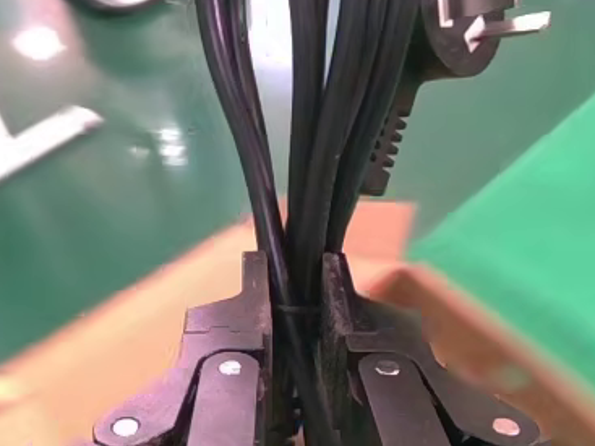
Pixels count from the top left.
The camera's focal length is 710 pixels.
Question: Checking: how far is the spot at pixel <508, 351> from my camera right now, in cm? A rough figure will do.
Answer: 43

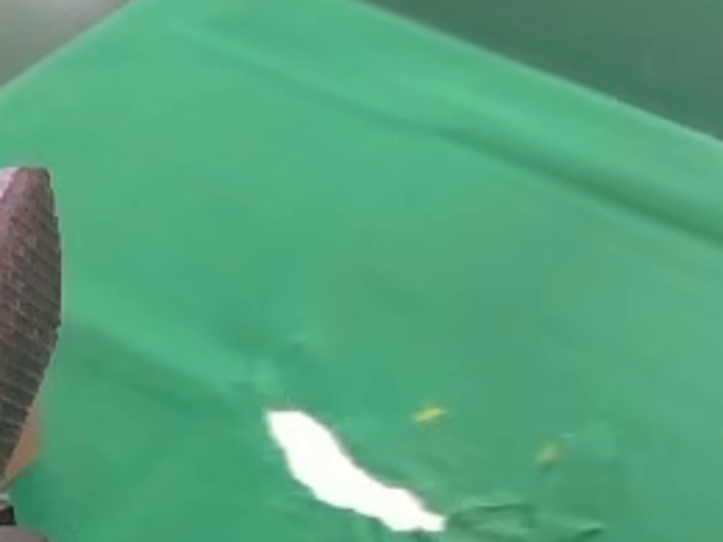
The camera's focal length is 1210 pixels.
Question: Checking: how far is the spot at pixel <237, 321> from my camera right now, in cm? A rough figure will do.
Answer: 65

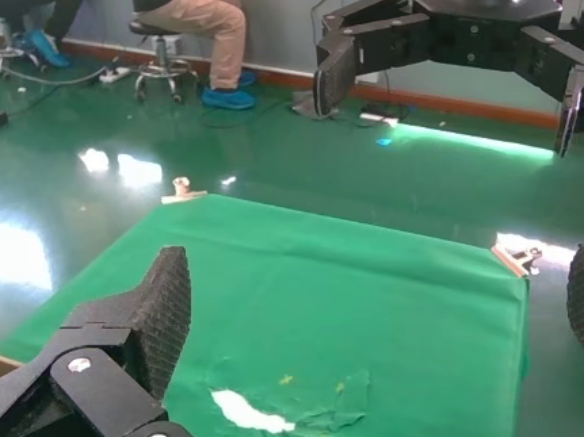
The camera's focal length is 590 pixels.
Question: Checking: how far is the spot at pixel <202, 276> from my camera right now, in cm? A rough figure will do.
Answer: 83

